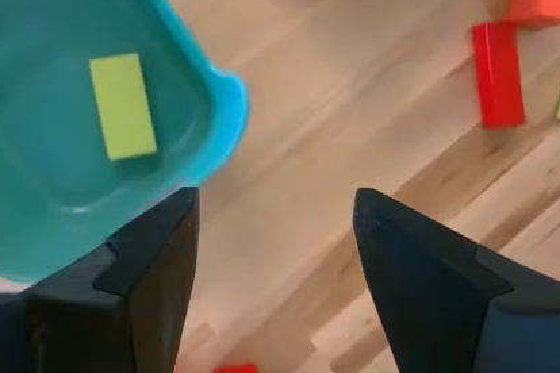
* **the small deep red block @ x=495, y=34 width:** 2.9 centimeters
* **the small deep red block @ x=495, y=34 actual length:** 7.4 centimeters
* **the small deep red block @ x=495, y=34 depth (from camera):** 30.6 centimeters
